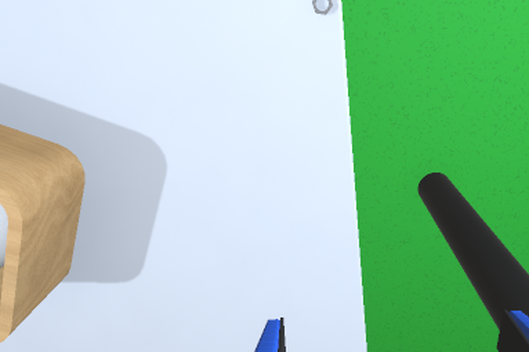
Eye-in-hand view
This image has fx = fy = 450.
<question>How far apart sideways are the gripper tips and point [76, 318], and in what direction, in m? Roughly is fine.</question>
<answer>0.18 metres left</answer>
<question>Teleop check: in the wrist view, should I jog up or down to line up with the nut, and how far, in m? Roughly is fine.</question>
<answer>0.07 metres up</answer>
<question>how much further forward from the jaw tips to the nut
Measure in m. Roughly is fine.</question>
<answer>0.18 metres</answer>
